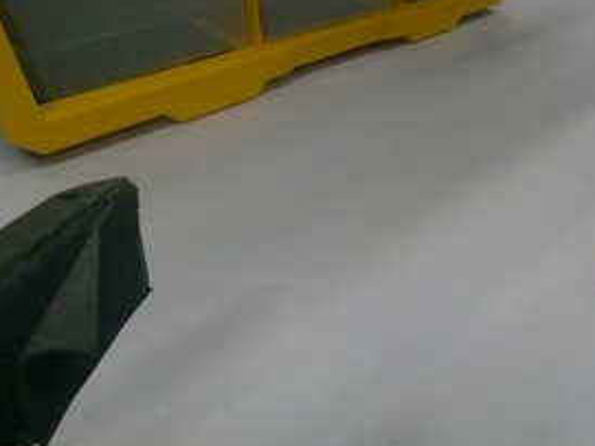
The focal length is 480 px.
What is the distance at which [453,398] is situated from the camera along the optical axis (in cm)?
13.8

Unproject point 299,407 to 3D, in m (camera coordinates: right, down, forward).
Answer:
(0.001, 0.054, 0.140)

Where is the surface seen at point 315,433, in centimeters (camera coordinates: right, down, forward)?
(0.5, 5.9, 13.3)

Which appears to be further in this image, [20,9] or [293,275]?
[20,9]

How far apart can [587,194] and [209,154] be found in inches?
7.32

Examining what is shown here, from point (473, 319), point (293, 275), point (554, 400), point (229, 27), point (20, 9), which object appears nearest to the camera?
point (554, 400)

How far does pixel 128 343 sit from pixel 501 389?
11.9cm

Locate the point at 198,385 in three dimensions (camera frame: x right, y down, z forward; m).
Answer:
(-0.029, 0.049, 0.148)

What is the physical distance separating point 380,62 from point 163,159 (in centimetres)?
17.2

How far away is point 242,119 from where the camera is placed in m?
0.275

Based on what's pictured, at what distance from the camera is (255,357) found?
0.507ft

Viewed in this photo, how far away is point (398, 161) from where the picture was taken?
23.8 cm

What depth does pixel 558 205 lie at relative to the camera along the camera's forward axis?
0.676 ft

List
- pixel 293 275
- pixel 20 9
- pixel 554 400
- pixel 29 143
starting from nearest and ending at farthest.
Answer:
pixel 554 400
pixel 293 275
pixel 20 9
pixel 29 143

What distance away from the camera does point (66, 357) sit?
0.073m

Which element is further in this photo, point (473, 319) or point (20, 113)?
point (20, 113)

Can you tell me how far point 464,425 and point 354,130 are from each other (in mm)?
171

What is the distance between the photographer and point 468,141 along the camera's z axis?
0.820ft

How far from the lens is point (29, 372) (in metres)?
0.066

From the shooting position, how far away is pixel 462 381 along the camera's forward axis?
0.143 metres

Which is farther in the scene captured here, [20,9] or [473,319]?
[20,9]

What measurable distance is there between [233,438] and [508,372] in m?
0.085

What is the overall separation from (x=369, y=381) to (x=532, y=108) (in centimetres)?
21.6
